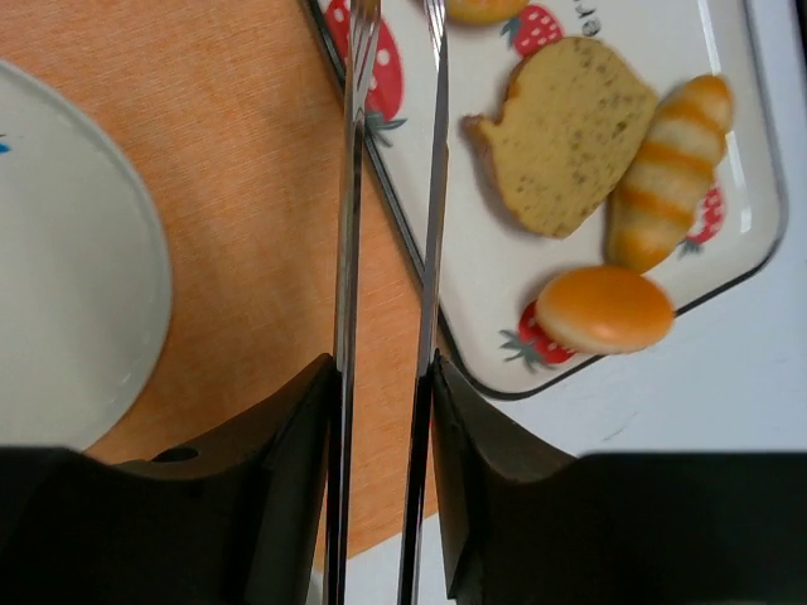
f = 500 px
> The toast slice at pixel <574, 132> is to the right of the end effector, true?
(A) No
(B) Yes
(B) Yes
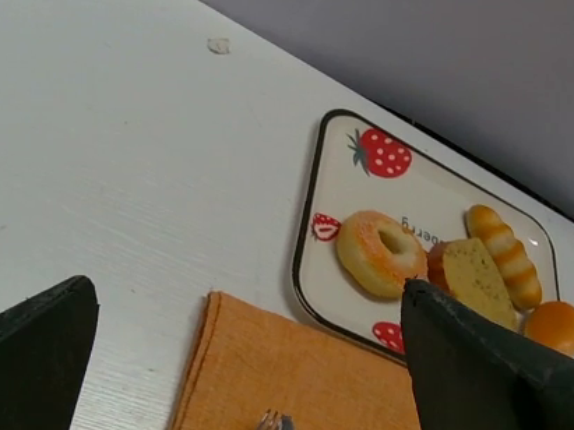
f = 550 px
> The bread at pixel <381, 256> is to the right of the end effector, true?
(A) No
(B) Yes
(B) Yes
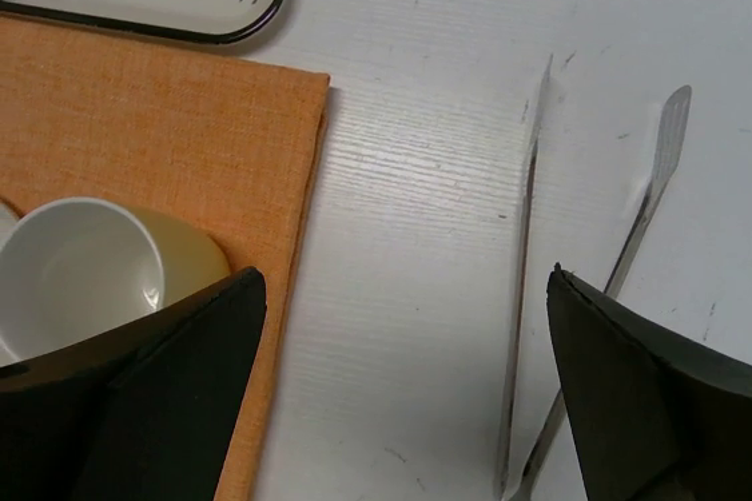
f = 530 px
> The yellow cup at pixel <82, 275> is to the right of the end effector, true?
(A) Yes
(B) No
(B) No
